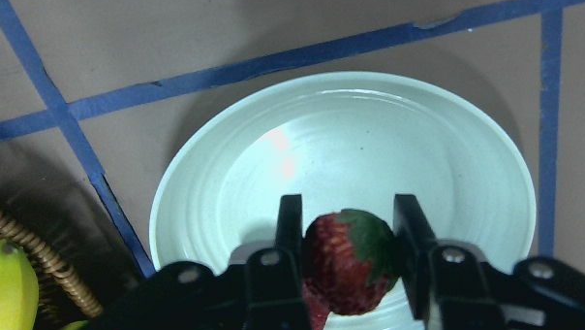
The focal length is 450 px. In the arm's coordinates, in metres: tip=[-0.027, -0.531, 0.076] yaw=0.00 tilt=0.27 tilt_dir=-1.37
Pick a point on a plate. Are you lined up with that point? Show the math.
Plate: pixel (341, 139)
Going straight down, the gripper lands at: (350, 219)
Offset right in the picture: about 0.003 m
Offset up in the picture: about -0.008 m, ignoring height (the point only appears above the landing spot because of the viewpoint)
Picture right, in the arm's axes = (cos(yaw), sin(yaw)) = (cos(0.00), sin(0.00)) = (1.000, 0.000)
Picture up, in the arm's axes = (-sin(yaw), cos(yaw)) = (0.000, 1.000)
Move = offset right * picture right + offset up * picture up = 0.003 * (1.000, 0.000) + (-0.008) * (0.000, 1.000) = (0.003, -0.008) m
New position = tip + move = (-0.027, -0.531) + (0.003, -0.008) = (-0.024, -0.539) m
Distance to move = sqrt(0.003^2 + (-0.008)^2) = 0.009 m
Lined up (within 0.02 m)? 0.009 < 0.02, so yes
